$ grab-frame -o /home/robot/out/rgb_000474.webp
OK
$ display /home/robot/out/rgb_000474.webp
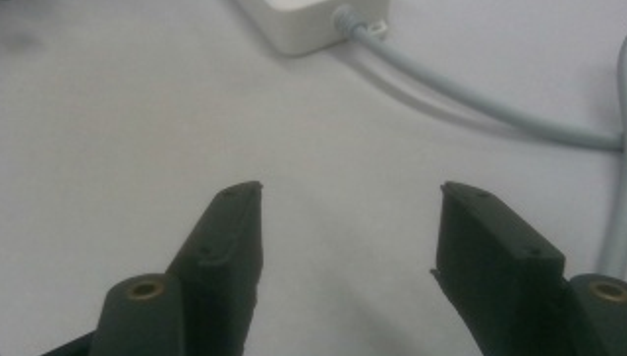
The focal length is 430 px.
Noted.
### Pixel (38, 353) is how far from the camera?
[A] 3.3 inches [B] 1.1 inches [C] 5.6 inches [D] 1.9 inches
C

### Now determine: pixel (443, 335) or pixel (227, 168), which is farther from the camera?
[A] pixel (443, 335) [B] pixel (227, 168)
B

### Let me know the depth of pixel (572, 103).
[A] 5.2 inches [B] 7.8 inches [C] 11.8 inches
B

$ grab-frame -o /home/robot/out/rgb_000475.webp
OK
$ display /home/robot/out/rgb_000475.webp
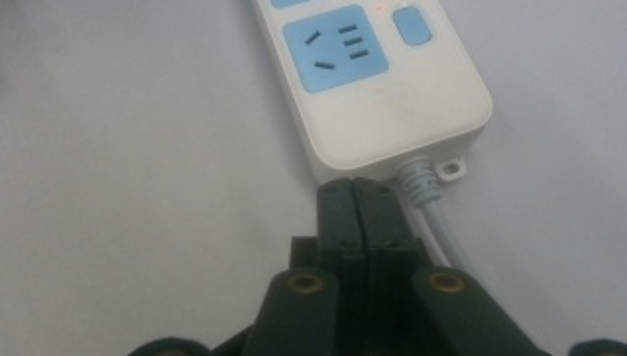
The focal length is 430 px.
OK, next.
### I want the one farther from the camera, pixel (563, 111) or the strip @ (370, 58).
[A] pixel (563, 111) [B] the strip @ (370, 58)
A

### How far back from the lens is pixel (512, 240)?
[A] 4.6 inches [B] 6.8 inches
B

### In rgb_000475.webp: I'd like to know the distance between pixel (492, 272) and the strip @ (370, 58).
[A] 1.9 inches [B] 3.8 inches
B

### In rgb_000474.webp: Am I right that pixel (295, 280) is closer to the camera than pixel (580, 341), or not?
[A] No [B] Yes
A

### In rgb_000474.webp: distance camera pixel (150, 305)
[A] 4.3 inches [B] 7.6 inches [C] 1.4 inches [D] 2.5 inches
D

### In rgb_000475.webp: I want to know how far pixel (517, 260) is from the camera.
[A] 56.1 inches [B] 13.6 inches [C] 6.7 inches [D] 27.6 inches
C

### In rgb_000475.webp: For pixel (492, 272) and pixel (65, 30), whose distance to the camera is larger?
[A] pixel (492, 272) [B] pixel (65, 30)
B

